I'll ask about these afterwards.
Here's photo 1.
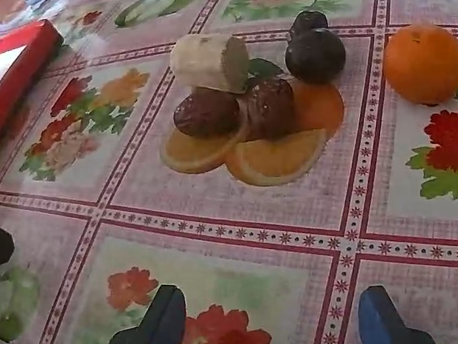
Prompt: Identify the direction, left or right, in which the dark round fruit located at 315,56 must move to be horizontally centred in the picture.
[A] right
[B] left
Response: B

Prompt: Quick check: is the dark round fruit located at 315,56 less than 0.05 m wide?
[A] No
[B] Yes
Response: B

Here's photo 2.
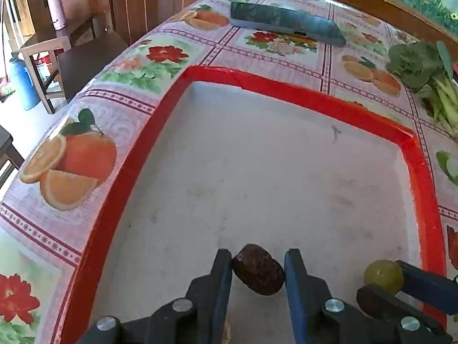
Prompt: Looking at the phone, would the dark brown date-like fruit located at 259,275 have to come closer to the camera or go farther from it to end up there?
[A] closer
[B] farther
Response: B

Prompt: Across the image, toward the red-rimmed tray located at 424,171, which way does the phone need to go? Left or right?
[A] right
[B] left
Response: A

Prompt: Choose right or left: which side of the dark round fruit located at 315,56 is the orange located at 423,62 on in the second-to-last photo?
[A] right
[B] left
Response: A

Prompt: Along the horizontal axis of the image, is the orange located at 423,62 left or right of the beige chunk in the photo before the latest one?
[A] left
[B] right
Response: B

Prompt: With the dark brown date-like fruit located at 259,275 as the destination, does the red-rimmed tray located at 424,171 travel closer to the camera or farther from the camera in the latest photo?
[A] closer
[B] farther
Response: A

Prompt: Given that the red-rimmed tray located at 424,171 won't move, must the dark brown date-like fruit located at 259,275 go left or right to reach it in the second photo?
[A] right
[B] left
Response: A

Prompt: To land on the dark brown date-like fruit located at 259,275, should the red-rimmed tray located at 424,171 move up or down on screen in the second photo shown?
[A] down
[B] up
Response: A

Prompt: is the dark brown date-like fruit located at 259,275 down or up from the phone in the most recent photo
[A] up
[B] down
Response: B

